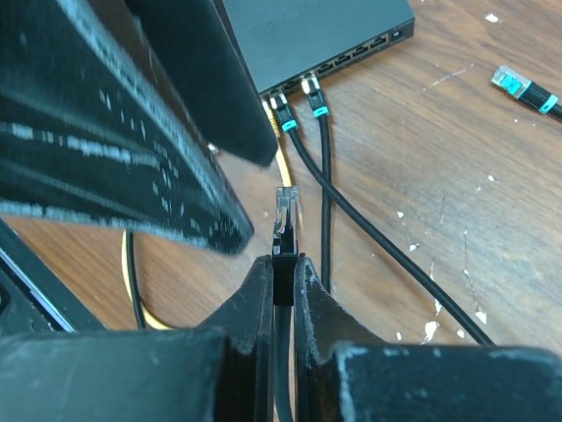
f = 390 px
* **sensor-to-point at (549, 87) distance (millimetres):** 268
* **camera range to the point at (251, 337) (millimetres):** 76
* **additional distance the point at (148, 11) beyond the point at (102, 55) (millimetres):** 46
